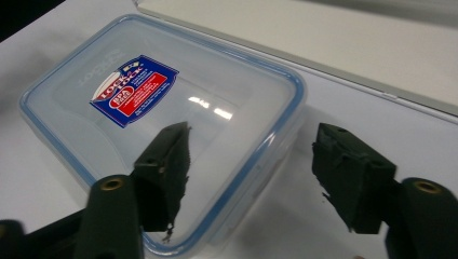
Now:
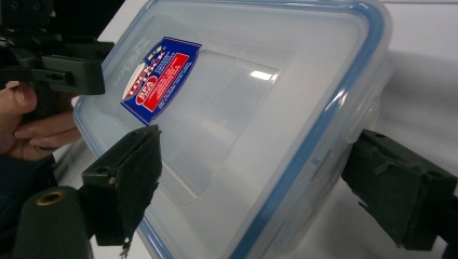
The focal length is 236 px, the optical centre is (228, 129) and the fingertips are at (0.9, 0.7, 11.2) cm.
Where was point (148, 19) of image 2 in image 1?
[122, 33]
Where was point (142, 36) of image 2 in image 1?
[114, 46]
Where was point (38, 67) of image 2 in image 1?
out of view
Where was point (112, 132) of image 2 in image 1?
[76, 127]
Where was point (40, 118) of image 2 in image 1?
out of view
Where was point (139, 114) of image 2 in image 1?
[114, 117]
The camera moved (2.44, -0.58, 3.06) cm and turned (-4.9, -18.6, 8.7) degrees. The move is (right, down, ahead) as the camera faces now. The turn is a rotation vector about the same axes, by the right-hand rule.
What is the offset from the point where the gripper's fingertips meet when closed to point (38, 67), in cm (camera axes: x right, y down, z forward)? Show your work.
Same point in image 1: out of view, so can't triangulate
Estimated depth ≈ 16.2 cm
Right of the camera ≈ -13.2 cm
Down from the camera ≈ -4.3 cm
Offset = (right, down, depth) - fingertips = (-13.2, -4.3, 16.2) - (0.9, 0.7, 11.2) = (-14.1, -5.0, 5.0) cm
Would closing now pinch that exact spot? no
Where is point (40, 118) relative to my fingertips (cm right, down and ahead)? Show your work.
Same point in image 1: out of view, so can't triangulate
Estimated depth ≈ 20.1 cm
Right of the camera ≈ -16.2 cm
Down from the camera ≈ -1.0 cm
Offset = (right, down, depth) - fingertips = (-16.2, -1.0, 20.1) - (0.9, 0.7, 11.2) = (-17.1, -1.7, 8.9) cm
Would closing now pinch that exact spot? no
